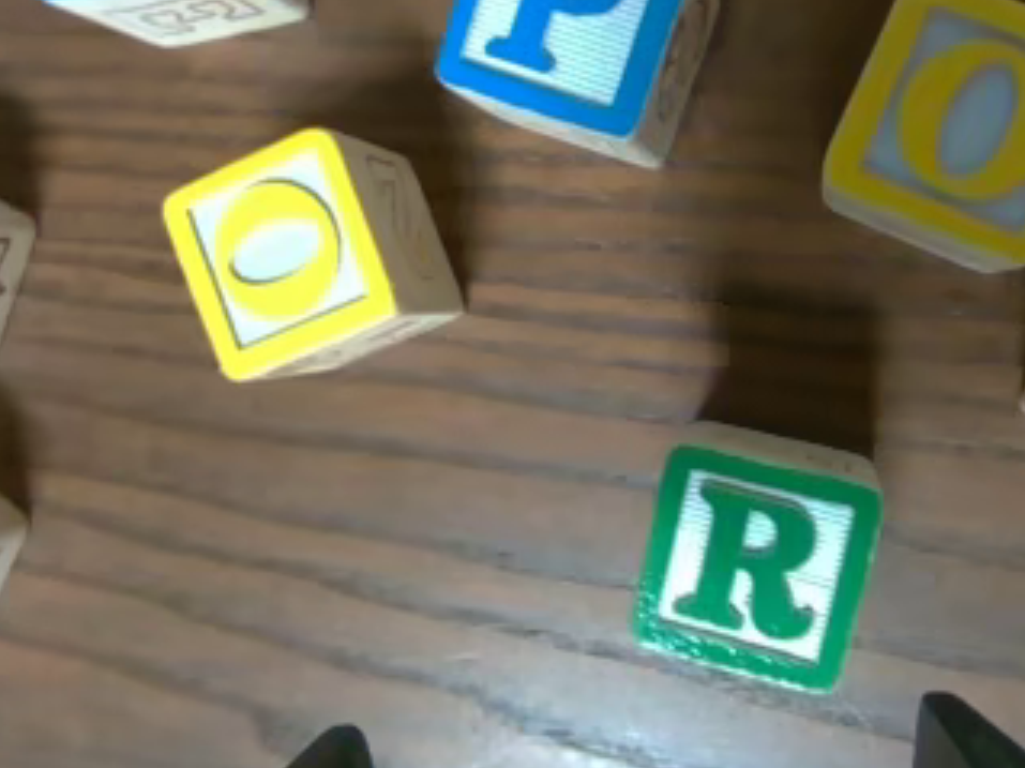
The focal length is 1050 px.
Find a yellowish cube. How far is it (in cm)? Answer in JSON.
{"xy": [994, 81], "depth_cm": 13.0}
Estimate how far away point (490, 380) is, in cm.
17.8
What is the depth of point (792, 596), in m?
0.142
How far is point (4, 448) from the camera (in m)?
0.198
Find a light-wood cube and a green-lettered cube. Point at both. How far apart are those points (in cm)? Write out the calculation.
Light-wood cube: at (300, 226), depth: about 15.0 cm
Green-lettered cube: at (766, 499), depth: about 14.1 cm
Difference in the image plane: about 7.6 cm
Depth difference = 15.0 - 14.1 = 0.9 cm
Straight-line distance = sqrt(difference in the image plane^2 + depth difference^2) = sqrt(7.6^2 + 0.9^2) = 7.7 cm
